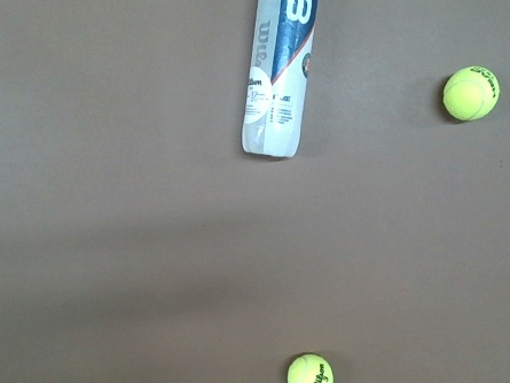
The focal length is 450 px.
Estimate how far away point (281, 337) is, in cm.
68.3
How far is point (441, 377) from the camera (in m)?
0.70
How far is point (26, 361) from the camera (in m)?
0.69
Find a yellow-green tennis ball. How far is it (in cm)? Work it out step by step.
Pixel: (471, 90)
Edge pixels: (444, 92), (499, 92)
Span in pixels = 499 - 444 = 55 px
Actual span ≈ 6.6 cm
Depth = focal length * actual span / span in pixels = 450 * 6.6 / 55 = 54.0 cm
